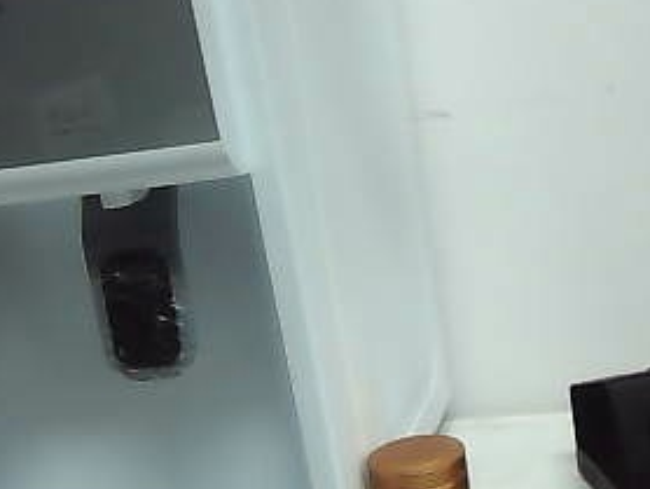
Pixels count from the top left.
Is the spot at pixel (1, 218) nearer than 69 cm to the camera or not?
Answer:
Yes.
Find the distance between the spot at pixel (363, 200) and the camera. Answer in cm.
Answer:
51.7
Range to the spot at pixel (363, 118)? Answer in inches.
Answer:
20.9
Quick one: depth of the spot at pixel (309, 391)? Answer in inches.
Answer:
17.1
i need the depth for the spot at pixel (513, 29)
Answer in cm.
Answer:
61.5
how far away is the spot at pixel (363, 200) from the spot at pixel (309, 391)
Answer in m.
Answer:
0.119
